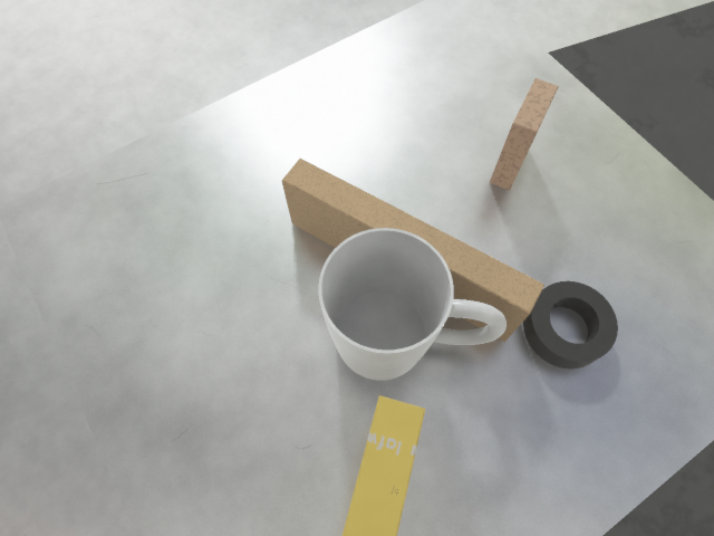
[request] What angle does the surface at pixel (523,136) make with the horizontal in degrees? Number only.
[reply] 90
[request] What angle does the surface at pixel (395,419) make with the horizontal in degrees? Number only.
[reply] 0
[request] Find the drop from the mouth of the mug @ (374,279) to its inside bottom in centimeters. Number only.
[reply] 7.9
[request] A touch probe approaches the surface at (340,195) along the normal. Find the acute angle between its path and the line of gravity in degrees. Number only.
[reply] 0
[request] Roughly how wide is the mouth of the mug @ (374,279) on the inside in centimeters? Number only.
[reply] 6.9
